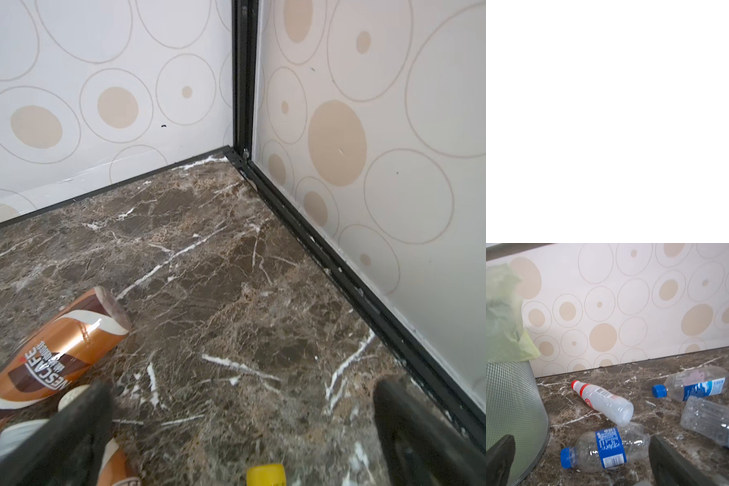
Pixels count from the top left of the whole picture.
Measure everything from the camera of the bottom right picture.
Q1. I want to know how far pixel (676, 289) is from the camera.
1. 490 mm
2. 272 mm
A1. 1

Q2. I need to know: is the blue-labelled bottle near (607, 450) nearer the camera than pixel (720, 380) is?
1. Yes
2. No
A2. 1

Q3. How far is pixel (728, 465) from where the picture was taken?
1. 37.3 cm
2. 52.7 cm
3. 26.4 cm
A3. 3

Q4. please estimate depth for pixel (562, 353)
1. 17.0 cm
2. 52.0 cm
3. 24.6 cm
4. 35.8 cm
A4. 2

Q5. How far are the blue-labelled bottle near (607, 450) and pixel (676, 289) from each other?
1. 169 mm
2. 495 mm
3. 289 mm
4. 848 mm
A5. 2

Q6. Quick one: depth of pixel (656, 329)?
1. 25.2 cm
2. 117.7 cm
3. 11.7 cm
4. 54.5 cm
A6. 4

